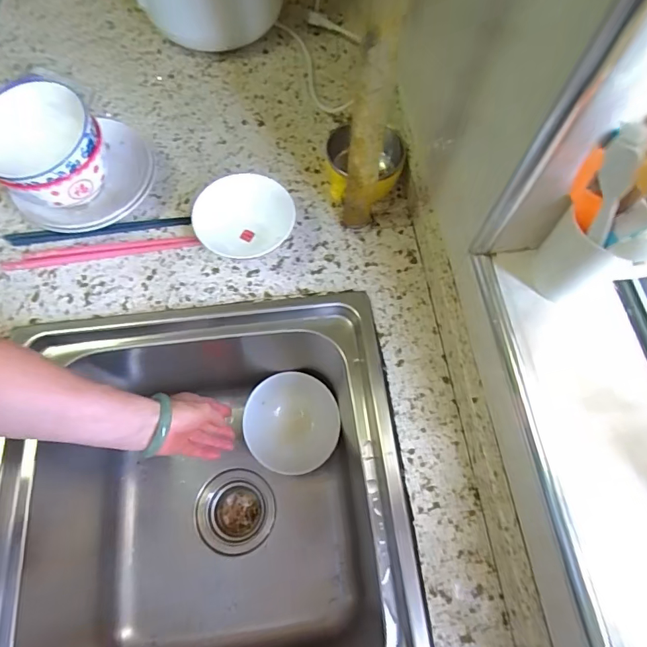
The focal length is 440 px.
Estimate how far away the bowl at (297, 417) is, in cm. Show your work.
Endpoints: (291, 371), (291, 476)
Actual size ≈ 15.0 cm
Size in pixels = 476 − 371 = 105 px
Distance = focal length × actual size / size in pixels = 440 × 15.0 / 105 = 62.9 cm
